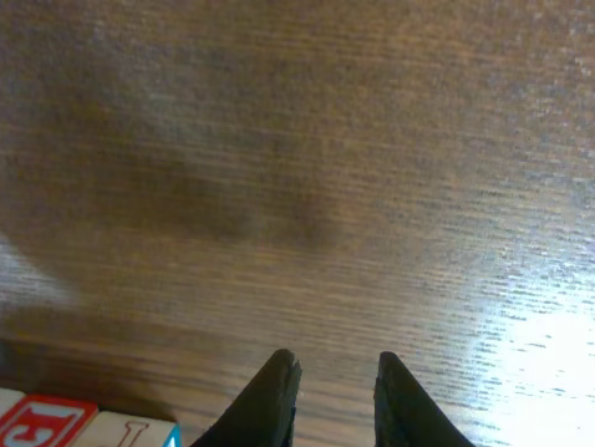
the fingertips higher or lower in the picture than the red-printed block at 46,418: higher
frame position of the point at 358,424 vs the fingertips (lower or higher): lower
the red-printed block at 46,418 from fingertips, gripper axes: 10 centimetres left, then 5 centimetres down, then 3 centimetres forward
